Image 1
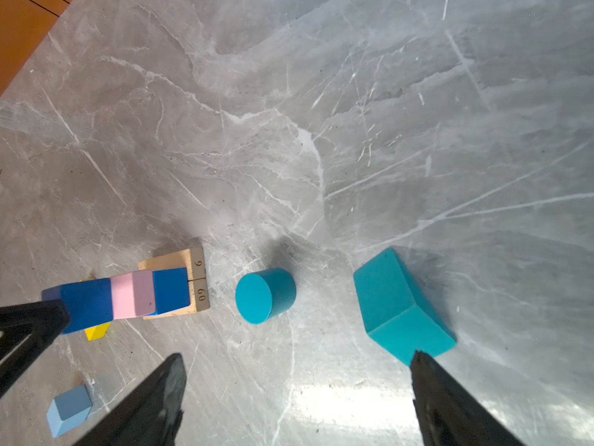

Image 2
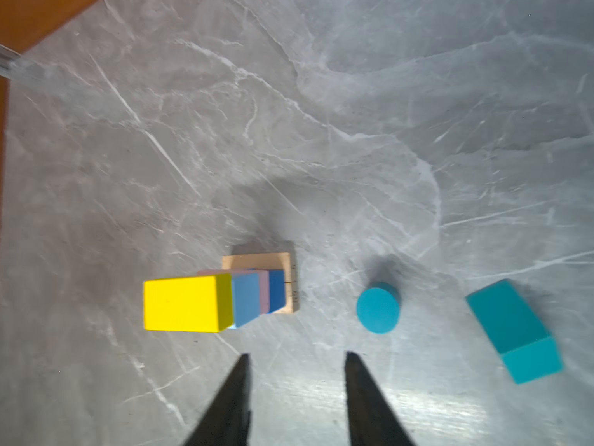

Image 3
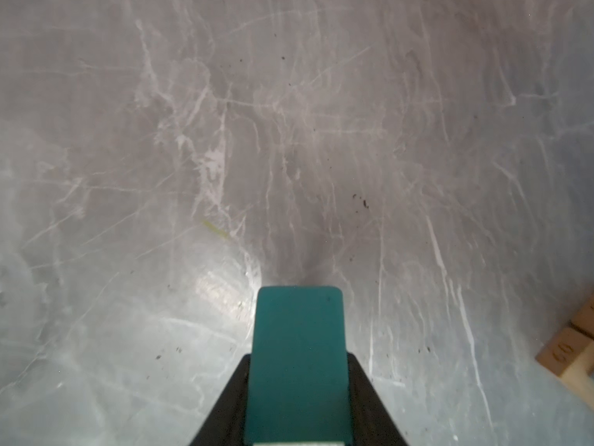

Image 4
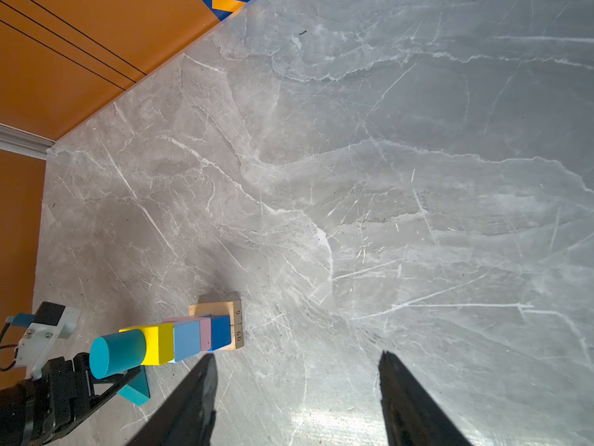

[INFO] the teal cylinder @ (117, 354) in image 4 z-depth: 21 cm
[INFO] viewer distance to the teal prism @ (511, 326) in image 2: 16 cm
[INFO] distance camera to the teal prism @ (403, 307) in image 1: 13 cm
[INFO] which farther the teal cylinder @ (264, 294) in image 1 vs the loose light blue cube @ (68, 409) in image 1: The loose light blue cube
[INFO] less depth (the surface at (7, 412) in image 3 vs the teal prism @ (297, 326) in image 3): The teal prism @ (297, 326) in image 3
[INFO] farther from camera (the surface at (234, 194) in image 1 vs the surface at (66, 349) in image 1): The surface at (66, 349) in image 1
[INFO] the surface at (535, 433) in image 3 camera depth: 16 cm
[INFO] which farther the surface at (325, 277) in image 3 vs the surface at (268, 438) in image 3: The surface at (325, 277) in image 3
